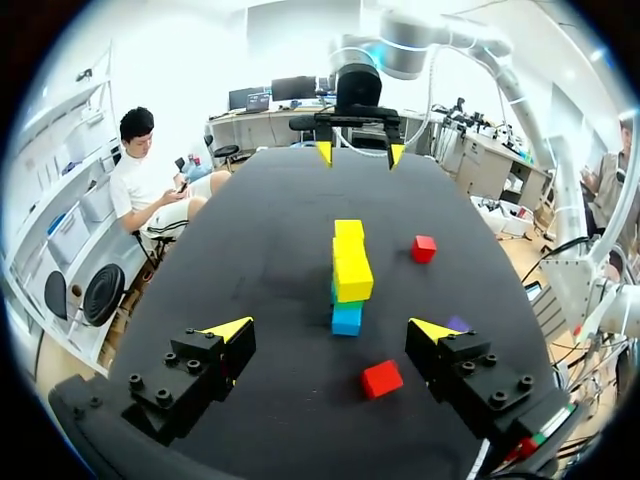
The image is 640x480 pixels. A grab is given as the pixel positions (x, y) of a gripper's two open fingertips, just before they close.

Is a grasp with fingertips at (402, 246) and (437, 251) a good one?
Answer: Yes

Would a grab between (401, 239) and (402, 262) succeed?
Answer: No

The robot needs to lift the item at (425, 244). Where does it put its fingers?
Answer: [[407, 252], [435, 254]]

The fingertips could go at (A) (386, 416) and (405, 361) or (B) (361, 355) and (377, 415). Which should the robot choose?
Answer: B

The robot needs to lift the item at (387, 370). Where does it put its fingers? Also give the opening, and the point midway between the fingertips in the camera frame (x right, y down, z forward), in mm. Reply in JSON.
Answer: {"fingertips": [[355, 391], [401, 372]], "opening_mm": 55, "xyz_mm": [52, 144, 182]}

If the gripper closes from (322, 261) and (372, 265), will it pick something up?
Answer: Yes

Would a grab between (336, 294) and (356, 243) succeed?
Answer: No

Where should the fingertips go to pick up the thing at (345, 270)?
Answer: [[316, 266], [377, 266]]

